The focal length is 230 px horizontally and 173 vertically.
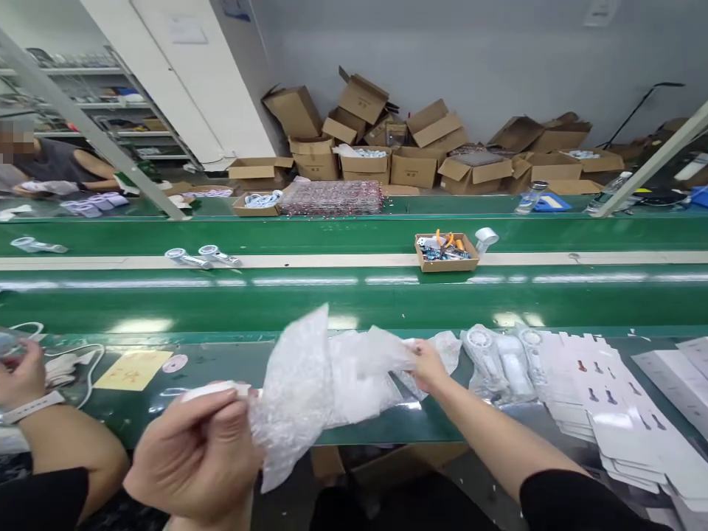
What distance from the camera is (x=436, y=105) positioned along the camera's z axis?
2603 millimetres

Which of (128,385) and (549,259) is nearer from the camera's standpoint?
(128,385)

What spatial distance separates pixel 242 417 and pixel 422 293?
2.111 ft

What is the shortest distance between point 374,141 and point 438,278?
125.29 inches

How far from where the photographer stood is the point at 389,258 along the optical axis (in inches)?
33.73

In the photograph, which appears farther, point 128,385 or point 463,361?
point 128,385

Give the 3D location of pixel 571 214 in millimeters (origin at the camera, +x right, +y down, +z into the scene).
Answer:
(1113, -348, 1031)

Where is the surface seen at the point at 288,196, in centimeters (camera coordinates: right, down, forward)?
(-30.3, -43.7, 115.9)

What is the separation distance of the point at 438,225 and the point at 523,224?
47.5 cm

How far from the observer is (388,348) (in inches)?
20.81

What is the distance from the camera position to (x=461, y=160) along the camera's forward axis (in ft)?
8.307

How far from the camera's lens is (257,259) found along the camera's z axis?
0.907 metres

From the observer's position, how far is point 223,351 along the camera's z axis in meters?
0.660

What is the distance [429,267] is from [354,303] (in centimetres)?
28.8

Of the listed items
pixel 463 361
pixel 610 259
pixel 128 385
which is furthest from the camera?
pixel 610 259

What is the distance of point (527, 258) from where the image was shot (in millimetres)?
827

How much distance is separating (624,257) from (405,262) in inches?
35.03

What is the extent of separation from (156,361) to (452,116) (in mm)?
3788

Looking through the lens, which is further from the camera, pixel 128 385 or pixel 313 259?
pixel 313 259

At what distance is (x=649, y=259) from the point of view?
76.3 cm

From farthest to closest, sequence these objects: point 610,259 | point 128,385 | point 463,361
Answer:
point 610,259, point 128,385, point 463,361

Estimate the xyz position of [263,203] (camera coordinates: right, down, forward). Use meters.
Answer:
(-0.434, -0.402, 1.219)

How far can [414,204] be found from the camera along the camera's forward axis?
44.89 inches
